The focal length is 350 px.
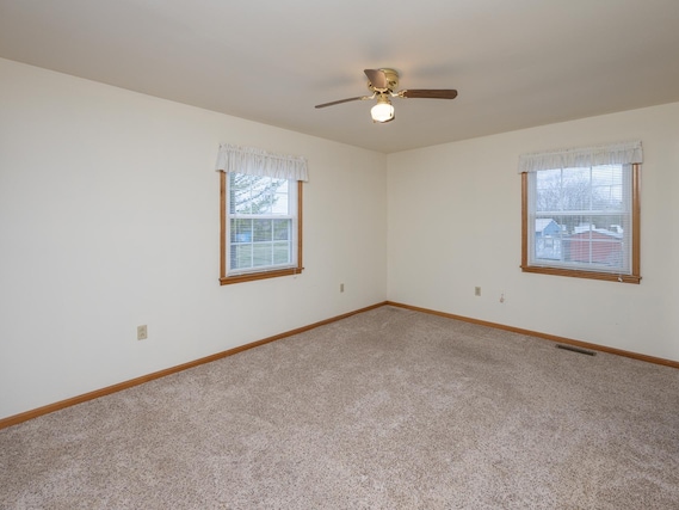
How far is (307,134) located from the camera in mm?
4229

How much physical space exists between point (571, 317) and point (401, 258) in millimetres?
2307

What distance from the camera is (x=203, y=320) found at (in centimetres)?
338

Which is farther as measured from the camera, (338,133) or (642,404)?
(338,133)

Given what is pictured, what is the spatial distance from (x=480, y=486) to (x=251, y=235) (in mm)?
2974

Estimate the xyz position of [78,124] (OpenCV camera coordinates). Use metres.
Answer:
(-1.95, -0.97, 2.58)

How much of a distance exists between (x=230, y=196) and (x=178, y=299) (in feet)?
3.74

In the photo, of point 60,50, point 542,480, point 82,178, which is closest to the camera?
point 542,480

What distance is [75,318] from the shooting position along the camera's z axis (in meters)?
2.61

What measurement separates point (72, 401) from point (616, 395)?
4.13m

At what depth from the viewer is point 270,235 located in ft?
13.0

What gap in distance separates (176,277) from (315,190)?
78.1 inches

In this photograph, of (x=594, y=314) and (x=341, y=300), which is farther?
(x=341, y=300)

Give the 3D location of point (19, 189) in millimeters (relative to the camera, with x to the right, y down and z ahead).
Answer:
(-2168, -445, 2350)

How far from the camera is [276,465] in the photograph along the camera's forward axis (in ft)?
6.37

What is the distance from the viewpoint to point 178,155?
10.3 ft

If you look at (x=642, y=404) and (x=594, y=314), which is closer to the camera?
(x=642, y=404)

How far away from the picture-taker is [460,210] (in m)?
4.66

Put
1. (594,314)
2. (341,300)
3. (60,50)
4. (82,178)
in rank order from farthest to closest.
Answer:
1. (341,300)
2. (594,314)
3. (82,178)
4. (60,50)

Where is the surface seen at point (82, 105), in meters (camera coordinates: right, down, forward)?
(-1.92, -1.12, 2.60)

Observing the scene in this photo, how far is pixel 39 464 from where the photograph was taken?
1.96m

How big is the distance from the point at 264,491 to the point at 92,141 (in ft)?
8.86

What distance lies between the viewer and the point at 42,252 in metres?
2.46
